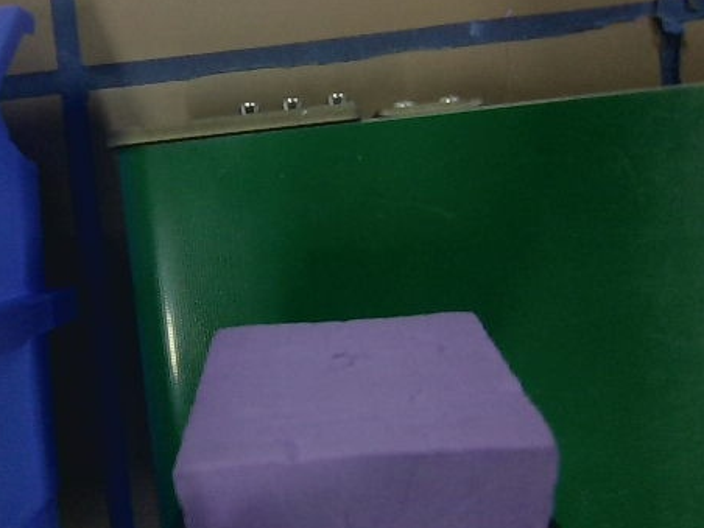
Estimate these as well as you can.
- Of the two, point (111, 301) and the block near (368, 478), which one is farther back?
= point (111, 301)
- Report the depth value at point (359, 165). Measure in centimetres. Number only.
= 21.1
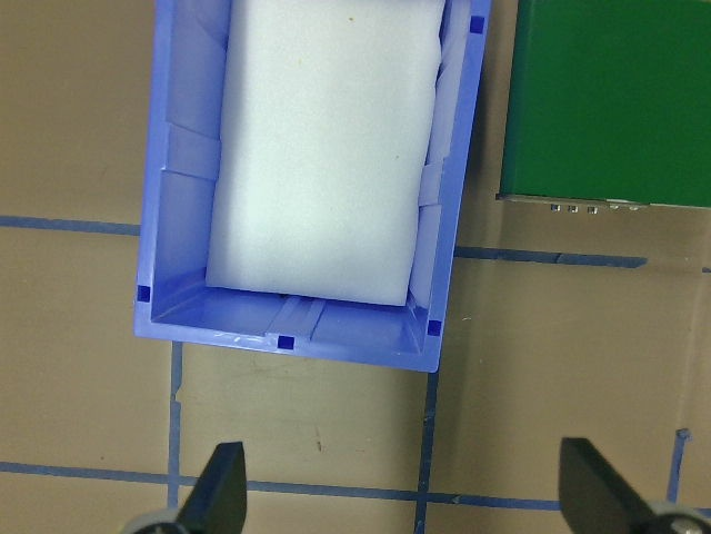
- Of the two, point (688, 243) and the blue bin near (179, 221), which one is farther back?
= point (688, 243)
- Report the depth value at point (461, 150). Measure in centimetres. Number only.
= 32.1
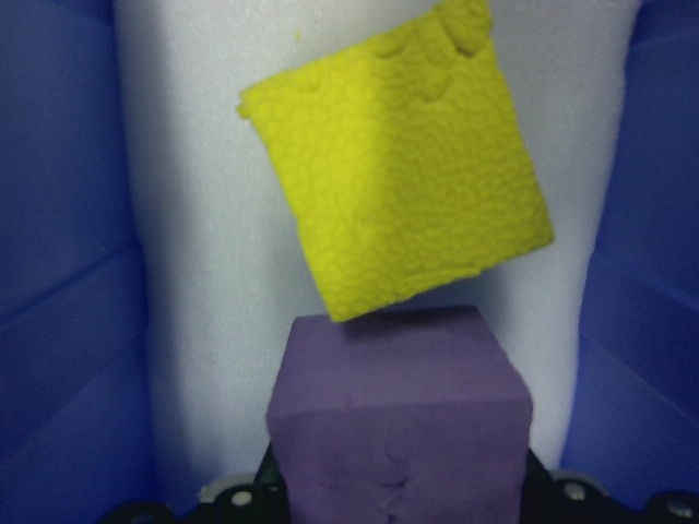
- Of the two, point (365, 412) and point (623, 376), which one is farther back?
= point (623, 376)
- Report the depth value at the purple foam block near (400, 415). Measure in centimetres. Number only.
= 10.6
